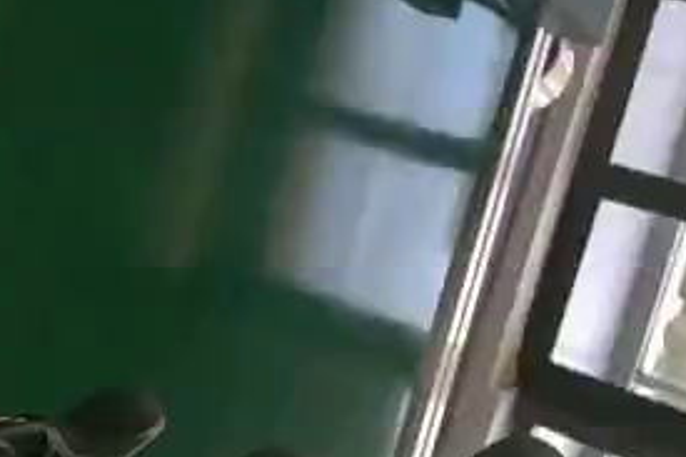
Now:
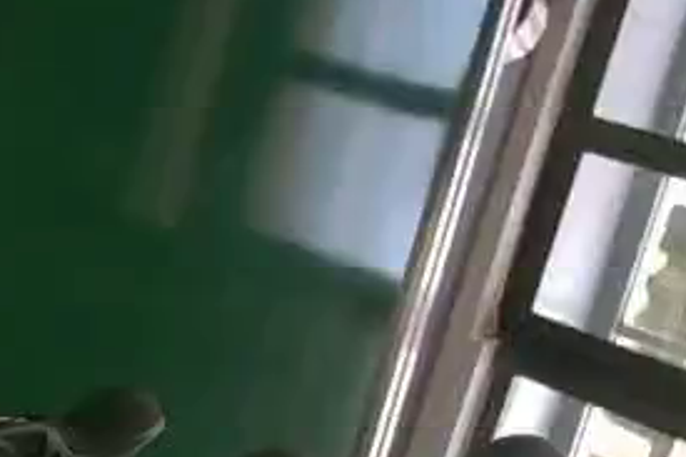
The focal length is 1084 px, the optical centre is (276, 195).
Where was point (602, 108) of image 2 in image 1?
[619, 155]
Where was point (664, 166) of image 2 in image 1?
[681, 212]
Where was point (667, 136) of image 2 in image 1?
[683, 182]
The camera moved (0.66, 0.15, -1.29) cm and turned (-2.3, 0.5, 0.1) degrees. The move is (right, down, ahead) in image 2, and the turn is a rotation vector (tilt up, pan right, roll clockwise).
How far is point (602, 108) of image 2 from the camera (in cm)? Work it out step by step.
In image 1: (619, 155)
Lens distortion: small
With the camera's turn undone = (619, 155) rotated by (2.3, -0.5, -0.1) degrees = (609, 111)
Disparity in x = 609 - 602 = 7 px, too small to triangulate
Estimated depth ≈ 339.6 cm
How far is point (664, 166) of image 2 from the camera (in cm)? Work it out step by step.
In image 1: (681, 212)
Lens distortion: small
With the camera's turn undone = (681, 212) rotated by (2.3, -0.5, -0.1) degrees = (670, 168)
Disparity in x = 670 - 664 = 6 px, too small to triangulate
Estimated depth ≈ 330.2 cm
